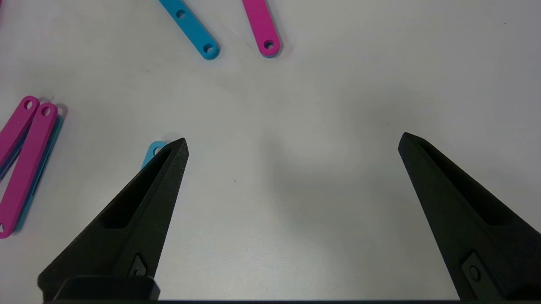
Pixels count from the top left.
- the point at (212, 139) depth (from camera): 25 centimeters
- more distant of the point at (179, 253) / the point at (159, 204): the point at (179, 253)
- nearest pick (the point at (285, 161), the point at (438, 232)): the point at (438, 232)
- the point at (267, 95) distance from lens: 25 centimeters
